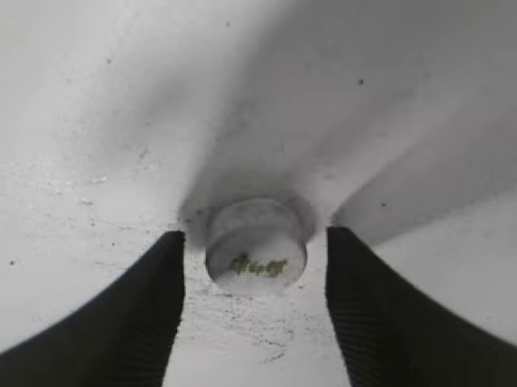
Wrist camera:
**Question:** how should u move the fingers to reach the white-grey cap near 256,257 (side, height, depth)
(Unit: cm) Use signs: + is left and down and forward.
**Answer:** (+0.0, -1.2, -1.5)

